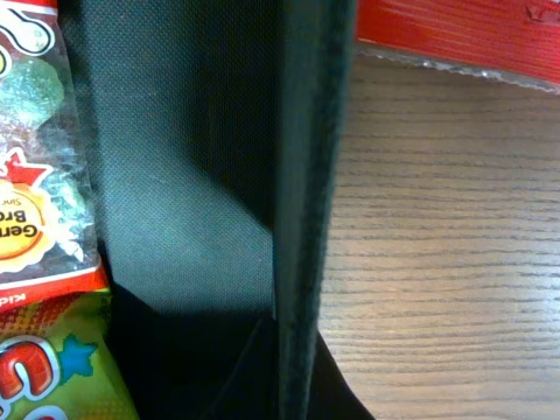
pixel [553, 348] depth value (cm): 16
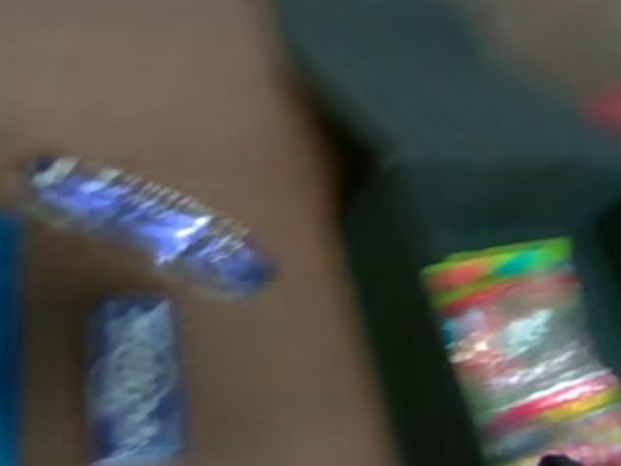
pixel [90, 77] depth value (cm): 40
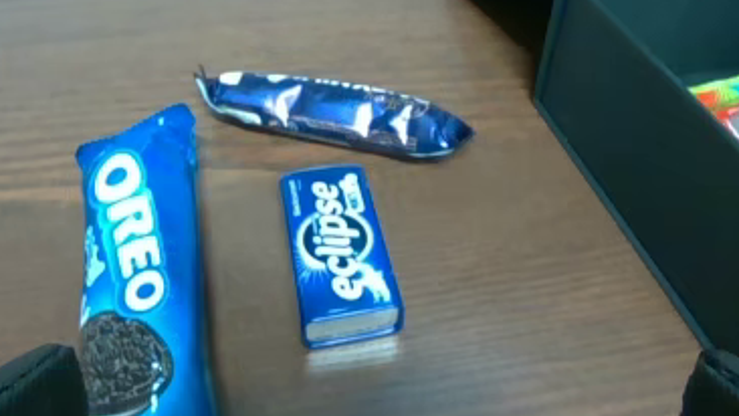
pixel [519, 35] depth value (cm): 41
